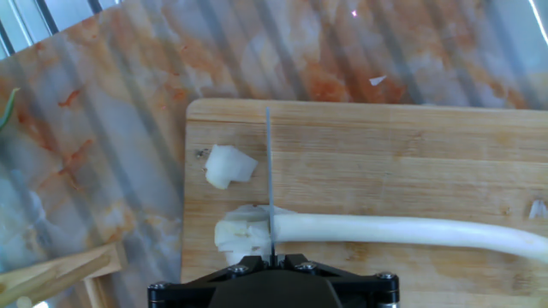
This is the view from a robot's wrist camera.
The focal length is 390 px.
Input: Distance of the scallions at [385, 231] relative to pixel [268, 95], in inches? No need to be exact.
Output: 5 in
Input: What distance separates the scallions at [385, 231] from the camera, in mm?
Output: 280 mm
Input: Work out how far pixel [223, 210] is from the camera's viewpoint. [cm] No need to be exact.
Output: 30 cm
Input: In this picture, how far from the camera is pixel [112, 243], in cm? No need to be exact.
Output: 31 cm
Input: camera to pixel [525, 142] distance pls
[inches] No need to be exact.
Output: 11 in
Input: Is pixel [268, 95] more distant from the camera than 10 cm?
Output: yes
